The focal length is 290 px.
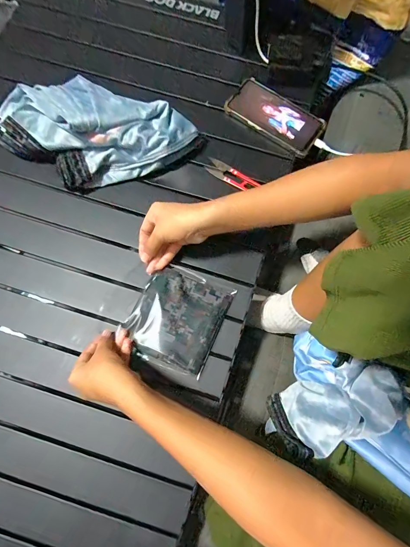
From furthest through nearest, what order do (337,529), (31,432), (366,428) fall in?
(31,432) → (366,428) → (337,529)

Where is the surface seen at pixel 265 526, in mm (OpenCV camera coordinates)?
(50, 208, 217)

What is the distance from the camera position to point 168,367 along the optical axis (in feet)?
1.320

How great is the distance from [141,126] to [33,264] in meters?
0.269

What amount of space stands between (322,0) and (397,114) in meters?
0.231

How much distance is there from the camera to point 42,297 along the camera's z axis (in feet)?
1.476

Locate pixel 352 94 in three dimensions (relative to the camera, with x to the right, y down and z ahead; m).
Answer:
(0.293, -0.350, 0.589)

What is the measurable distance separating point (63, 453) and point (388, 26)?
0.828 meters

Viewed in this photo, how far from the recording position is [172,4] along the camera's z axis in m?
0.617

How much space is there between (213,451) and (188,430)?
0.102 feet

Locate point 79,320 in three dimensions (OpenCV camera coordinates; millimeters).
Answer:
(-185, 71, 438)

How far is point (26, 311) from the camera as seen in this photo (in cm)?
44.8

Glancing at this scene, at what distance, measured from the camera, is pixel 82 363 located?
1.199 feet

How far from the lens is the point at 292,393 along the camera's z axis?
39.0cm

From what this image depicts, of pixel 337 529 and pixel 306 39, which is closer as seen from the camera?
pixel 337 529

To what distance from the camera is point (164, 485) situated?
36.9 cm

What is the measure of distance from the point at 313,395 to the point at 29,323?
1.384 ft

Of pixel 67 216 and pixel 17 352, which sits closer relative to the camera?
pixel 17 352

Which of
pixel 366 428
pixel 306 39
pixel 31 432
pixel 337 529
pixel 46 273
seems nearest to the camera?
pixel 337 529

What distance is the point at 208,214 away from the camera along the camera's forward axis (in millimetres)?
374

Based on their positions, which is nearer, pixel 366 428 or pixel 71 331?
pixel 366 428

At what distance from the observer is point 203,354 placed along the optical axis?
1.316 feet

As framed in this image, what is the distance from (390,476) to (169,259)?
1.306ft
